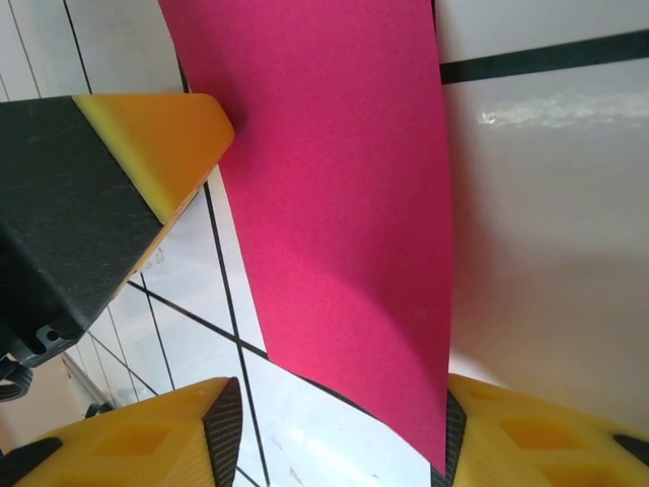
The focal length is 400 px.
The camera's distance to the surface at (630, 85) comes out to 6.2 cm.
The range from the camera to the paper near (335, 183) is 10.9 cm.
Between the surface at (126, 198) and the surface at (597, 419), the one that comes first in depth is the surface at (597, 419).
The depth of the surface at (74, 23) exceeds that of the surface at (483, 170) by 11.6 cm.
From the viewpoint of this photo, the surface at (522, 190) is 7.8 cm away.
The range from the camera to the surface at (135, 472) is 5.7 cm.
